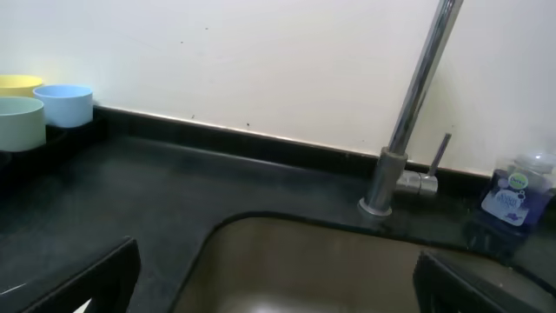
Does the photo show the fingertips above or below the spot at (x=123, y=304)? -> above
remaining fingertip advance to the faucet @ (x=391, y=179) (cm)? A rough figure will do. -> 26 centimetres
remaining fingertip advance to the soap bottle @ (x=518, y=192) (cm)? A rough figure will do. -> 26 centimetres
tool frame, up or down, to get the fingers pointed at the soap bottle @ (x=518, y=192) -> down
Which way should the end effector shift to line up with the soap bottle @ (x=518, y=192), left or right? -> right
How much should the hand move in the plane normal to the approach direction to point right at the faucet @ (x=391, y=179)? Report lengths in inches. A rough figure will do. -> right by 6 inches, down by 5 inches
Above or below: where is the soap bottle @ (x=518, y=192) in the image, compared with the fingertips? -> above
